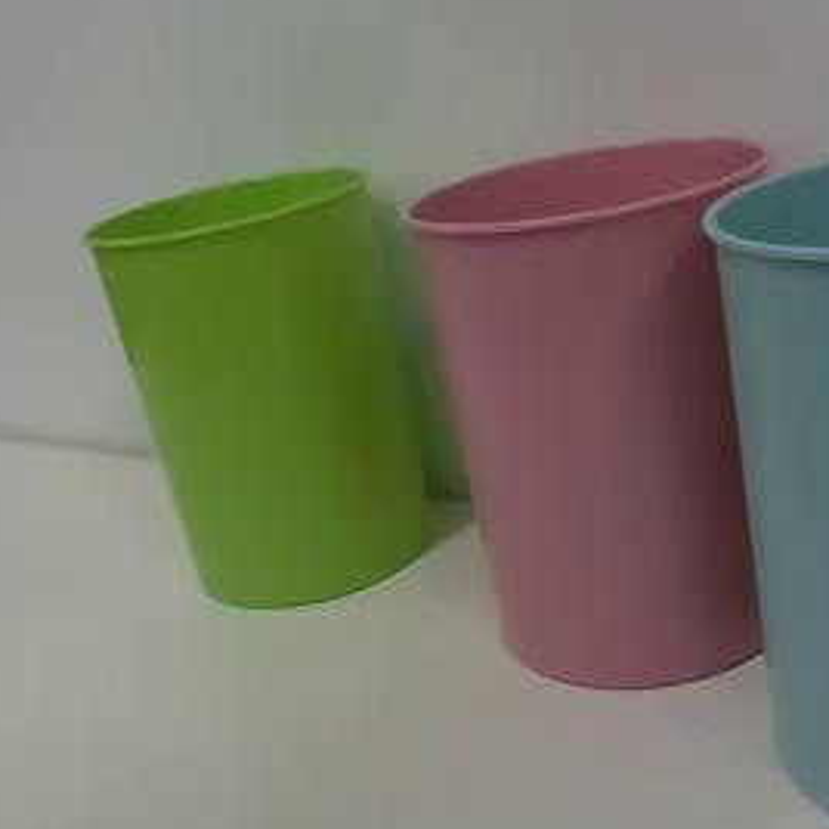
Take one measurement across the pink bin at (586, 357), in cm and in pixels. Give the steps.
True size ≈ 26.4 cm
Opposite edges: (589, 153), (589, 685)
Apparent size = 685 − 153 = 532 px
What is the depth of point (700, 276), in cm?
49.0
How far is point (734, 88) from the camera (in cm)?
57.9
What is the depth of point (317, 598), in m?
0.72
